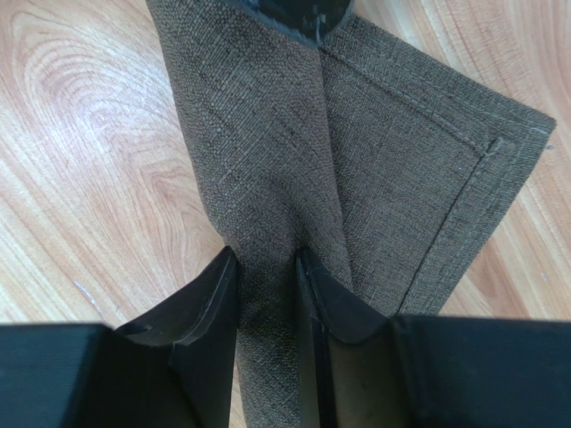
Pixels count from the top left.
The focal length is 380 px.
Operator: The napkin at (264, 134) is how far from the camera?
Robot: around 13.1 cm
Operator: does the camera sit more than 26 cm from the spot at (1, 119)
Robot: no
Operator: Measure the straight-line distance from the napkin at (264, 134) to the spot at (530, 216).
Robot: around 12.1 cm
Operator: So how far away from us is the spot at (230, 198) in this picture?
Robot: around 13.3 cm
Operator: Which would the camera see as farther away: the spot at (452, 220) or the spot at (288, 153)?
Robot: the spot at (452, 220)
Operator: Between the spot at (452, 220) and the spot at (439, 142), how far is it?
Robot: around 3.3 cm
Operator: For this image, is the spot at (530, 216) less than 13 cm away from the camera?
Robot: no
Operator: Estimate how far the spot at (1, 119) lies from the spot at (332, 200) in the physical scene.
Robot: around 12.8 cm
